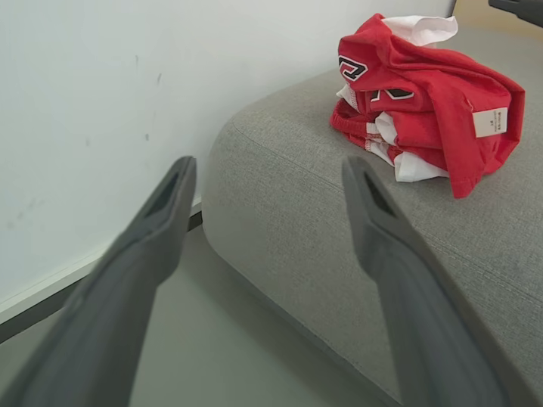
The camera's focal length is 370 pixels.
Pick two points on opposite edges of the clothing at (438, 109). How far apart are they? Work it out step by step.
Actual span ≈ 22.7 cm
Endpoints: (349, 36), (503, 162)
Span in the image = sqrt((503 - 349)^2 + (162 - 36)^2) = 199 px
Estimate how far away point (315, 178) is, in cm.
44.1
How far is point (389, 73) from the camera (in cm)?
40.7
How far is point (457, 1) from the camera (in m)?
1.306
